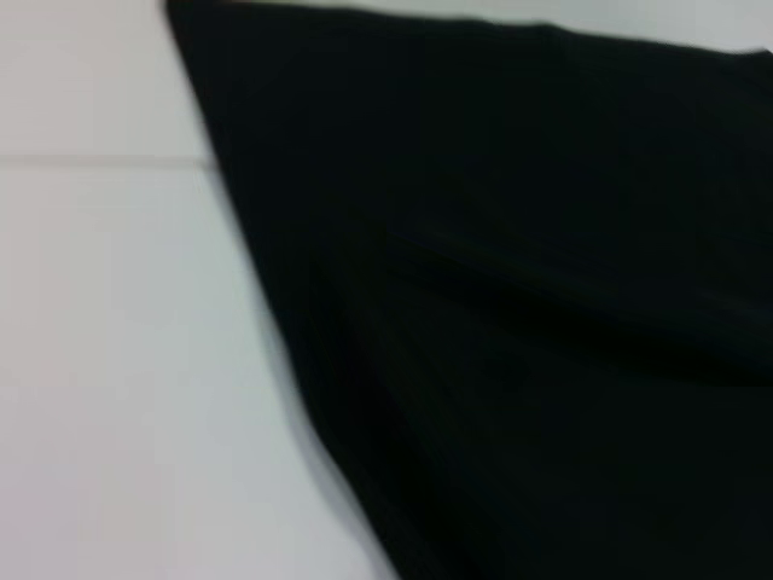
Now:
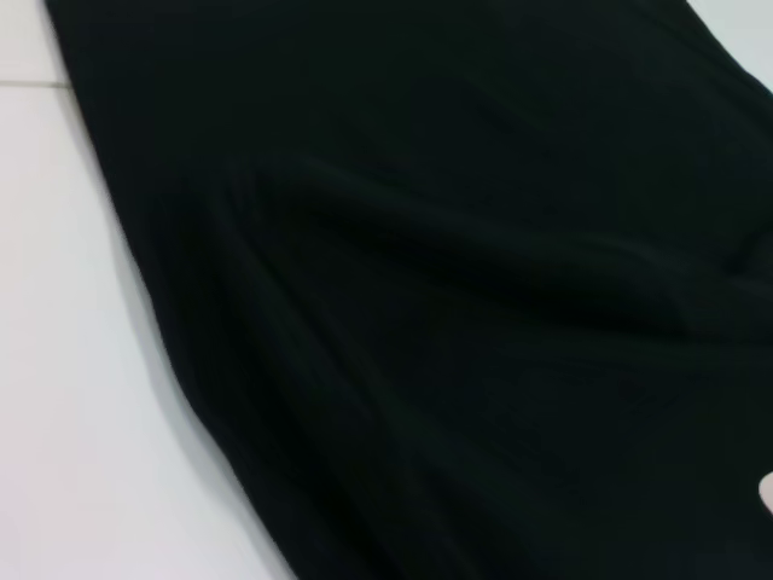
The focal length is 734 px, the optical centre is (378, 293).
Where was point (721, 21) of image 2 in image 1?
out of view
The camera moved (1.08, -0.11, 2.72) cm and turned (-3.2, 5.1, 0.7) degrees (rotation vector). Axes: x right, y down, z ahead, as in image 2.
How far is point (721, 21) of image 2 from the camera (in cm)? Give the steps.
Same point in image 1: out of view, so can't triangulate
Estimated depth ~ 65.5 cm
